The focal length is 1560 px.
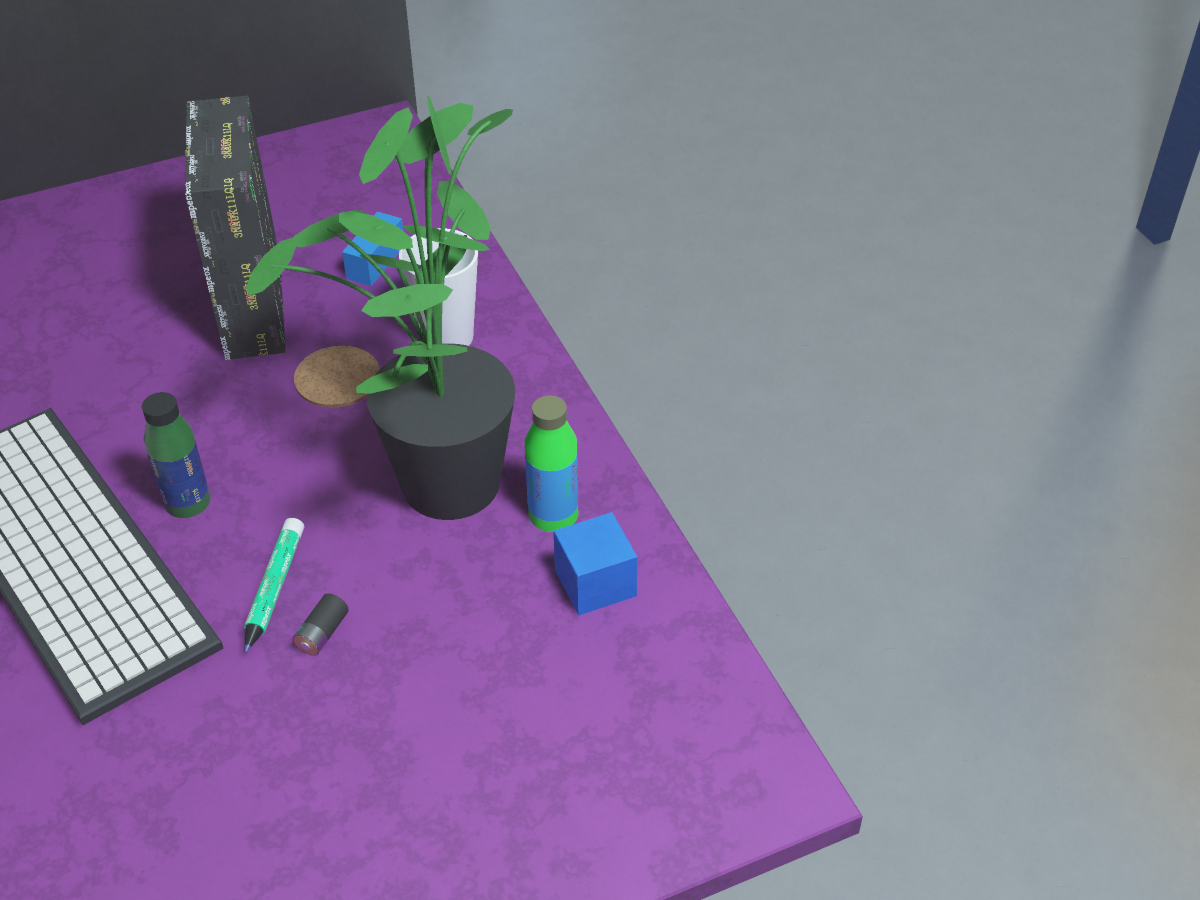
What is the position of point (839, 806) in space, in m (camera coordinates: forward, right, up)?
(1.237, 0.190, -0.283)

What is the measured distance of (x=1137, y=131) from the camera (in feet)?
9.688

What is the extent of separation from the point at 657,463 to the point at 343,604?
106.3cm

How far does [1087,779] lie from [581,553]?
37.65 inches

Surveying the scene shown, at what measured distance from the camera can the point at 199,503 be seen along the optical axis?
144.6 cm

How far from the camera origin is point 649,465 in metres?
2.360

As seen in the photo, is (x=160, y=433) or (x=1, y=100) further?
(x=1, y=100)

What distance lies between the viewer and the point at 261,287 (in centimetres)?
128.4

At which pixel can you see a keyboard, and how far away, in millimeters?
(87,576), 1380 millimeters

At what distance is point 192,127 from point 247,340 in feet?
0.711

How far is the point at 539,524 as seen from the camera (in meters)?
1.434

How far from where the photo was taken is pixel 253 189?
1467mm

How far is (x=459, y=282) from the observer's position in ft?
5.012

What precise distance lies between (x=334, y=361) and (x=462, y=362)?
224mm

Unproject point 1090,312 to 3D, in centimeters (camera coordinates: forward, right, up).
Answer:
(259.7, 81.7, 22.9)

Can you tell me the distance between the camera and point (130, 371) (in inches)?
62.47

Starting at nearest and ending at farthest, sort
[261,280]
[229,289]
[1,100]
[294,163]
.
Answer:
[261,280]
[229,289]
[1,100]
[294,163]

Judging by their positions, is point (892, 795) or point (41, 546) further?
point (892, 795)
